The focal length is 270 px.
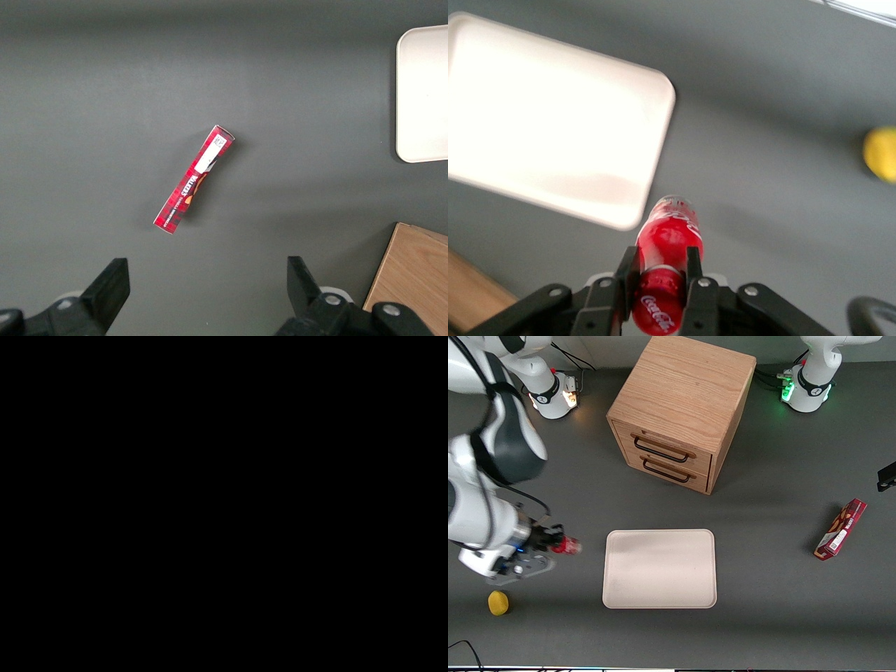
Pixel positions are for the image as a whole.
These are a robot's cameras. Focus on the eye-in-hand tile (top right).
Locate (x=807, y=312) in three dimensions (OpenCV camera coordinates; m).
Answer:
(0.250, 0.266, 0.493)

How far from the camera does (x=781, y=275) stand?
1.588 feet

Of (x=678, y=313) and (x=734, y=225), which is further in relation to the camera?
(x=734, y=225)

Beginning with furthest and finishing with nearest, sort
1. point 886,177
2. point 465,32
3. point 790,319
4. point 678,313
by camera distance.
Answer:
point 465,32 > point 886,177 > point 678,313 > point 790,319

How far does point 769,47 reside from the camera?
0.42 m

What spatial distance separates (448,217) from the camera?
49.2cm

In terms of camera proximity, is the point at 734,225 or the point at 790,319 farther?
the point at 734,225

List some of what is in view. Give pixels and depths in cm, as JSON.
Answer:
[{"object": "small red coke bottle", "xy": [667, 247], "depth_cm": 16.1}]

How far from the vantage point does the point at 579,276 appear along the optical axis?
1.640 feet

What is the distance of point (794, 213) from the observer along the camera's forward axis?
0.47 metres

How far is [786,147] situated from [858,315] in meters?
0.26

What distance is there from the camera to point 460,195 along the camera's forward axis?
1.589 ft

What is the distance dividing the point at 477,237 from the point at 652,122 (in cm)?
38.4

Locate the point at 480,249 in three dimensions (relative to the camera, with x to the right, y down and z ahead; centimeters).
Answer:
(-35.0, 14.9, 50.0)

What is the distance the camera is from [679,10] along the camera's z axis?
42.1 centimetres

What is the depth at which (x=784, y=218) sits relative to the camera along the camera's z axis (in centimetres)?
46.7

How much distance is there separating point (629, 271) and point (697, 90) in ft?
1.19
